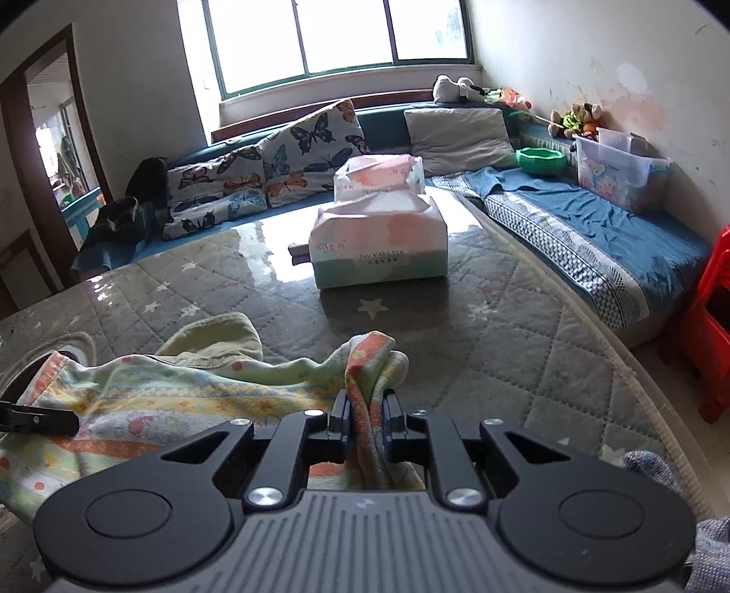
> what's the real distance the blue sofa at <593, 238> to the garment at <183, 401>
1.159 meters
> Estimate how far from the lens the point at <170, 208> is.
1.582 meters
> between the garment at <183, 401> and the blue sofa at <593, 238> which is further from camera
The blue sofa
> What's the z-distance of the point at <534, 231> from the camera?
1.014 meters
